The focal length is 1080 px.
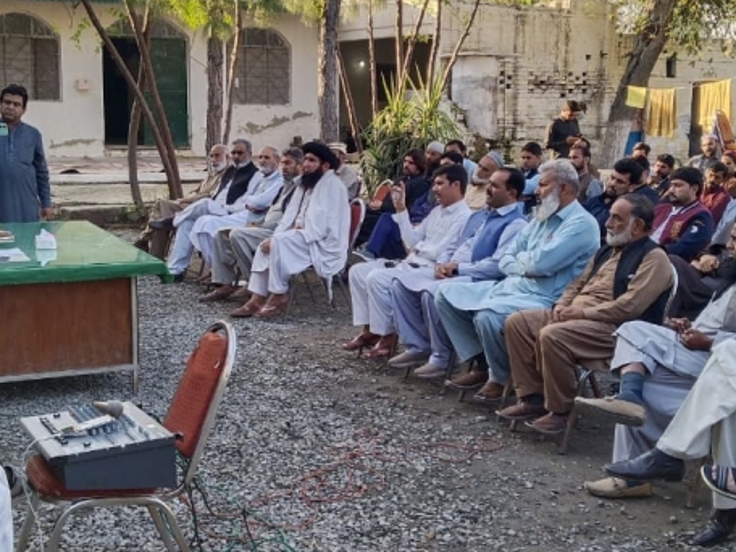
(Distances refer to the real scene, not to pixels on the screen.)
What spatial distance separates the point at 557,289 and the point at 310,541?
2455 millimetres

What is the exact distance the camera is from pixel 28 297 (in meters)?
6.04

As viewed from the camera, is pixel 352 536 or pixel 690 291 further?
pixel 690 291

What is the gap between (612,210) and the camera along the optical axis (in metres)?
5.56

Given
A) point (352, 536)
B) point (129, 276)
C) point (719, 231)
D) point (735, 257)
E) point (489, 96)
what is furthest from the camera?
point (489, 96)

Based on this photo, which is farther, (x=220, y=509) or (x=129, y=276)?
(x=129, y=276)

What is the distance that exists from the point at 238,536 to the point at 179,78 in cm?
1743

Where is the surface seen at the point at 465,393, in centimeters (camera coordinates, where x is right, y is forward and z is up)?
(58, 650, -70)

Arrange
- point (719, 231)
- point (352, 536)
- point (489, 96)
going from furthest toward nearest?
1. point (489, 96)
2. point (719, 231)
3. point (352, 536)

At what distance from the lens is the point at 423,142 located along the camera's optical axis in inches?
477

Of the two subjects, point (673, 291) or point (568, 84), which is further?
point (568, 84)

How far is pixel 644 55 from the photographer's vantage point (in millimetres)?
18286

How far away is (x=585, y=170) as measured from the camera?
9.87 m

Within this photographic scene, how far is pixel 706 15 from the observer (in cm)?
1750

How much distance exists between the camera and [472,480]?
16.7ft

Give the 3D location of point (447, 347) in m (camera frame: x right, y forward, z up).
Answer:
(0.49, 6.71, -0.45)

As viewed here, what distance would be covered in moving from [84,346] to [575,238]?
288cm

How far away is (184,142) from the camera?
68.8 ft

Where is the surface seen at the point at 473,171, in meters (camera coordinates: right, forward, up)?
(0.93, 9.54, 0.92)

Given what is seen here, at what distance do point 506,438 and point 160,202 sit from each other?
5.91 m

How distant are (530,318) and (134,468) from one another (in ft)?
9.23

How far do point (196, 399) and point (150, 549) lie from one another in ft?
2.45

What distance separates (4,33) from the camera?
1892 cm
